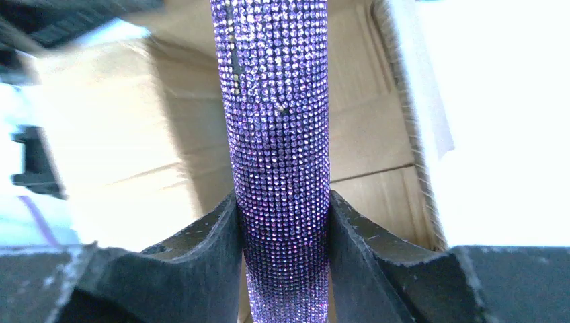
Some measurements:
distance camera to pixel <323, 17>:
9.2 cm
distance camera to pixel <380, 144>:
31.7 cm
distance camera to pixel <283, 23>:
8.3 cm
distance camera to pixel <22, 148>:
29.8 cm
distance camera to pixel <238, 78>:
9.1 cm
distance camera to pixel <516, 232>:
31.8 cm
